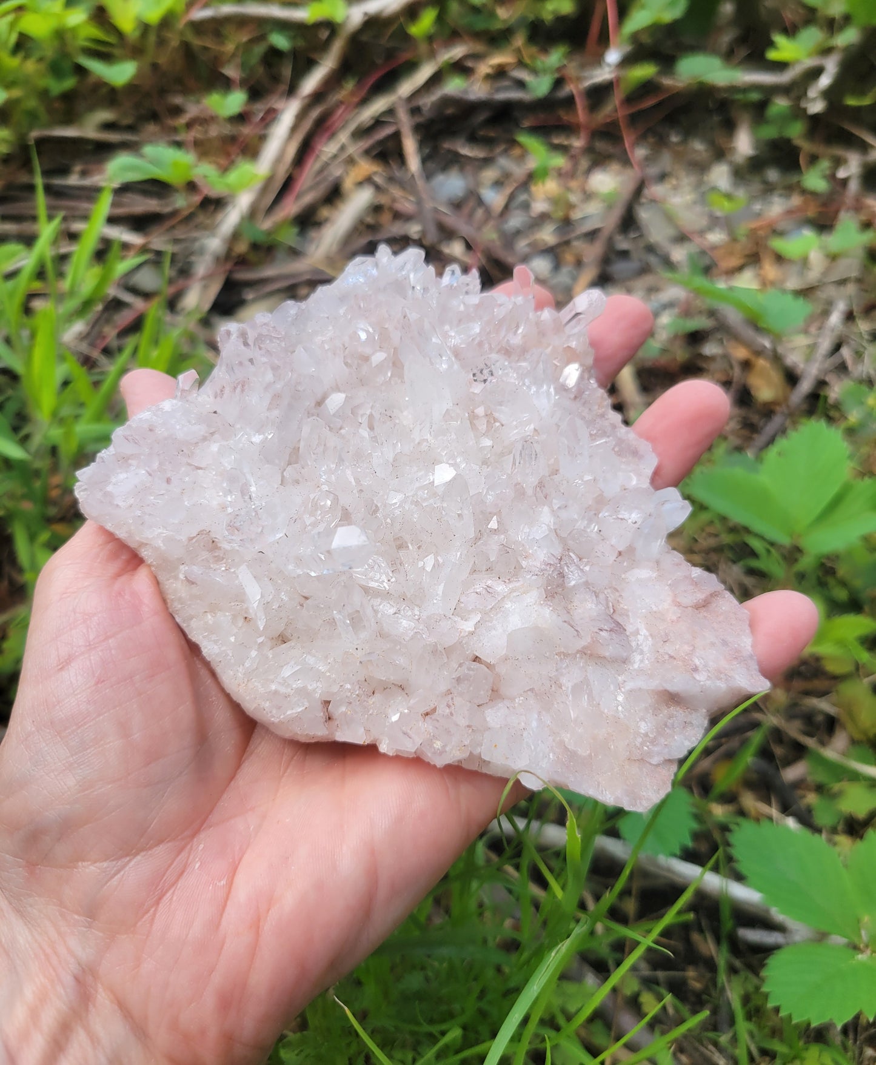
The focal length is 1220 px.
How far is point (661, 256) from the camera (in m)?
0.622
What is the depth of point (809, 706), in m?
0.469
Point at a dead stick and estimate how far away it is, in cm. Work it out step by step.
Location: (807, 374)
Edge pixels: (756, 454), (849, 299)
Size in pixels = sqrt((849 - 756)^2 + (454 - 299)^2) = 181 px
Real size: about 8.0 cm
Distance = focal length * real size / size in pixels = 1220 * 8.0 / 181 = 53.9 cm
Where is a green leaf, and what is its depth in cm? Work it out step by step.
Location: (752, 302)
Edge pixels: (666, 276), (805, 319)
Size in pixels = sqrt((805 - 666)^2 + (319 - 276)^2) = 145 px
Real size: about 6.1 cm
Distance = focal length * real size / size in pixels = 1220 * 6.1 / 145 = 51.3 cm
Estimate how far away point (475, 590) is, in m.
0.386
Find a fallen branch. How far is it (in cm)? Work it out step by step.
Location: (663, 871)
Edge pixels: (503, 817), (810, 928)
Size in pixels = sqrt((810 - 503)^2 + (928 - 817)^2) = 326 px
Real size: about 11.6 cm
Distance = focal length * real size / size in pixels = 1220 * 11.6 / 326 = 43.4 cm
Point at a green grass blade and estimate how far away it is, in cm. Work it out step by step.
Location: (630, 959)
Edge pixels: (564, 1034), (713, 859)
Size in pixels = sqrt((713 - 564)^2 + (1034 - 859)^2) = 230 px
Real size: about 6.6 cm
Distance = focal length * real size / size in pixels = 1220 * 6.6 / 230 = 35.0 cm
